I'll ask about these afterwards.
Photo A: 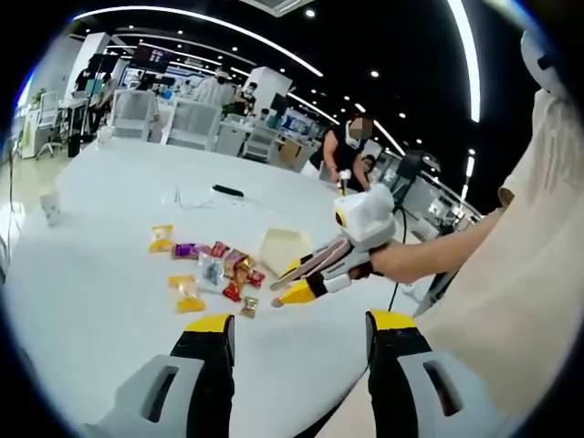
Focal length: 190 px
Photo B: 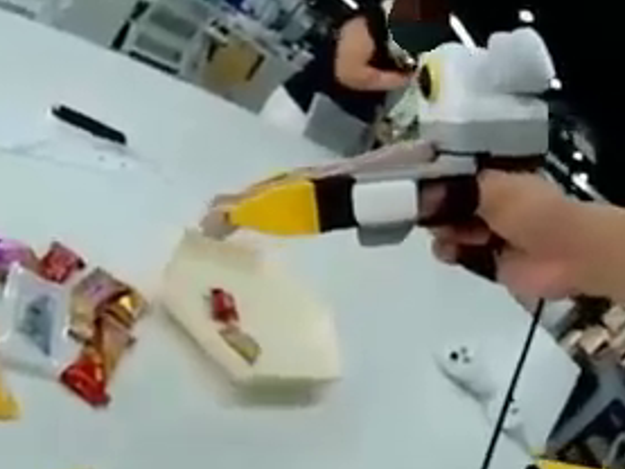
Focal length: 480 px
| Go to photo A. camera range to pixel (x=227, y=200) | 0.620 meters |
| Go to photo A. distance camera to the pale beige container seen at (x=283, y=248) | 0.527 meters |
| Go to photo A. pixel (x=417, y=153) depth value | 1.733 meters |
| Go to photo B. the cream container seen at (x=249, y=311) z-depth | 0.499 meters |
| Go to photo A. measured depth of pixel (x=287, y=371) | 0.245 meters |
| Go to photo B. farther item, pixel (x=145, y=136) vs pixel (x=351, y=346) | pixel (x=145, y=136) |
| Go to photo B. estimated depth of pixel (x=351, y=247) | 0.945 meters |
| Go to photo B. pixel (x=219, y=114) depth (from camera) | 1.164 meters |
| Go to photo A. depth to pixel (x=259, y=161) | 3.128 meters |
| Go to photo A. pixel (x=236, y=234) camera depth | 0.492 meters |
